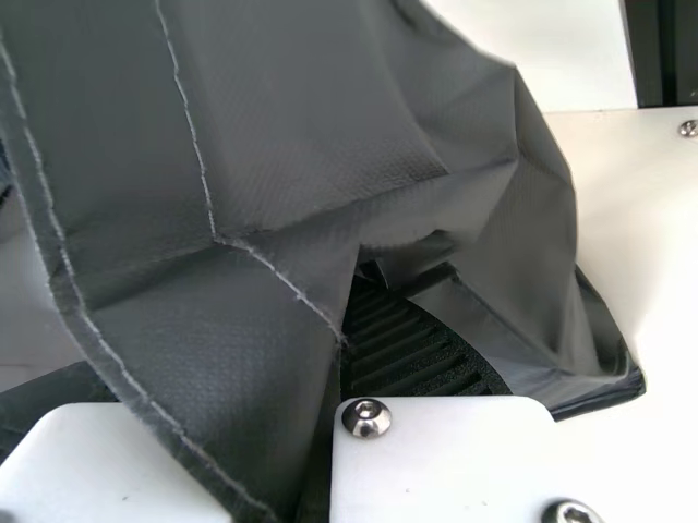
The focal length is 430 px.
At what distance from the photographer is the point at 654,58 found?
0.936 ft

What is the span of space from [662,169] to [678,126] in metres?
0.035

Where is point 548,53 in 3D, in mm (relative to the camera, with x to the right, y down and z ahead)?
(148, -154, 316)

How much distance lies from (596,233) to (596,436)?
0.150 metres

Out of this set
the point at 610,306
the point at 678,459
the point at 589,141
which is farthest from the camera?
the point at 589,141

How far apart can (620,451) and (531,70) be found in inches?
11.37

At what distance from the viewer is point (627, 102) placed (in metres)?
0.337

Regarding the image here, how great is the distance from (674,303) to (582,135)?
15.4 centimetres

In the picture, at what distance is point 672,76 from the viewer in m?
0.296

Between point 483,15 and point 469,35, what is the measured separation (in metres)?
0.024

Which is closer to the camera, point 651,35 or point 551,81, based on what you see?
point 651,35

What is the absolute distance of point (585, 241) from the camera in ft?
1.101

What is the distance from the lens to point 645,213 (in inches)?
12.41

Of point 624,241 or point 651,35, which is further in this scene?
point 624,241

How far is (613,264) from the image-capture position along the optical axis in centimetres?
31.9

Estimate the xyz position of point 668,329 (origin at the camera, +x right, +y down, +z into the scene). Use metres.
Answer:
(0.217, 0.047, 0.288)

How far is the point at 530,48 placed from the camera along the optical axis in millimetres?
316

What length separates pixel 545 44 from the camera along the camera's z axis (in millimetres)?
307

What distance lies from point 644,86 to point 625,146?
45 millimetres

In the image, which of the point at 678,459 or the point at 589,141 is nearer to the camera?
the point at 678,459

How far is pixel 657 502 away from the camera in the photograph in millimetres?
268

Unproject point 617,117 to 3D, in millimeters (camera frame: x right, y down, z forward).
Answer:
(219, -118, 347)

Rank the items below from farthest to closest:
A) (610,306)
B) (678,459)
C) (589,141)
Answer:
1. (589,141)
2. (610,306)
3. (678,459)
